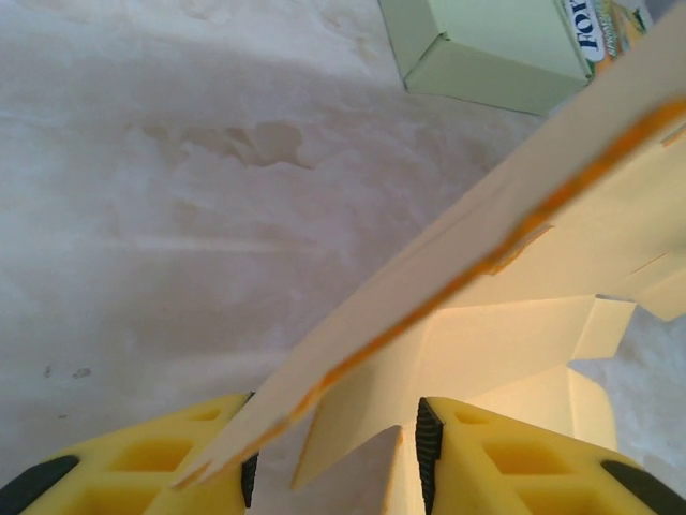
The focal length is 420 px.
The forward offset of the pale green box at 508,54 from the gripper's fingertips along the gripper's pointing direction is 0.232 m.
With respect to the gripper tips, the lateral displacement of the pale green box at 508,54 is 0.109 m right.
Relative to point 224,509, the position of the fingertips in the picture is higher.
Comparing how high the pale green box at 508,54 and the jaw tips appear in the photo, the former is higher.
